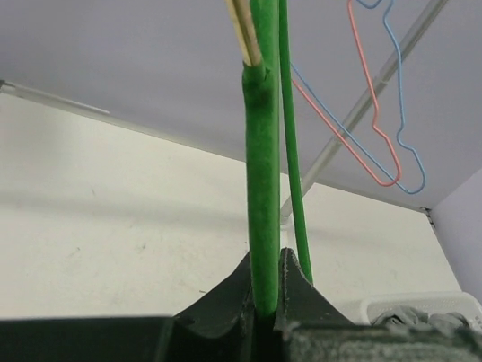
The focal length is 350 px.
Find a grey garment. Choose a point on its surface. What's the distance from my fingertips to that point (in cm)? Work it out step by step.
Where the fingertips would meet: pixel (273, 253), depth ≈ 14.9 cm
Grey garment: pixel (404, 314), depth ≈ 63.2 cm
Ahead = object depth - fingertip depth = 63.2 - 14.9 = 48.3 cm
Right of the fingertips ≈ 21.9 cm
Down from the fingertips ≈ 16.5 cm
Distance = sqrt(ahead^2 + right^2 + down^2) = sqrt(48.3^2 + 21.9^2 + 16.5^2) = 55.5 cm
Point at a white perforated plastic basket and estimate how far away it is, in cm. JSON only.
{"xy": [450, 301], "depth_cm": 73.9}
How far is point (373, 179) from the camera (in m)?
1.01
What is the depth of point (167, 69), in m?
0.69
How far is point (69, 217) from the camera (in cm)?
56.1
